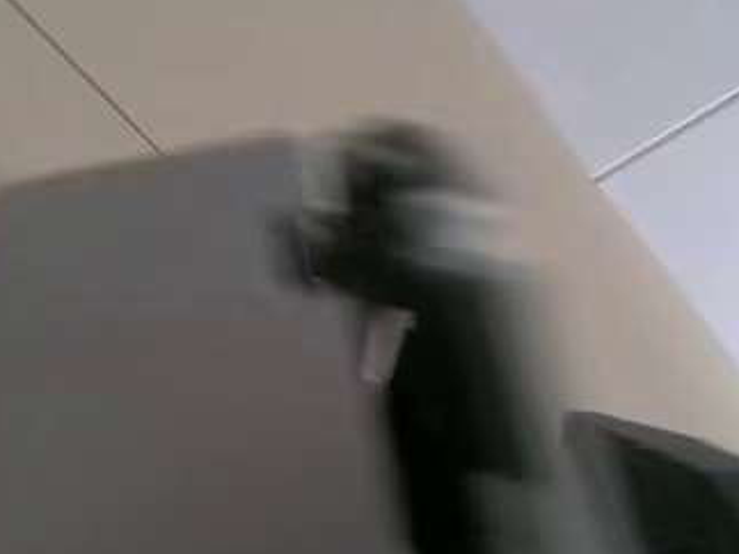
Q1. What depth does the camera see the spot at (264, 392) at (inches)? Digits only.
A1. 2.6

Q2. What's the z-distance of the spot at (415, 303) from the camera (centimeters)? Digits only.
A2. 7.5

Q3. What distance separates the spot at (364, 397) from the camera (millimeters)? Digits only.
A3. 67

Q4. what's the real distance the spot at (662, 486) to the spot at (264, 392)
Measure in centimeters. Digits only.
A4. 3.6

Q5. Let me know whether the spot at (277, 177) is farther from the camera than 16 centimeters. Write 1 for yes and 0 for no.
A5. 0

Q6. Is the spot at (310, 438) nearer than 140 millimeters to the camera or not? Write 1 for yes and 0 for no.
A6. 1

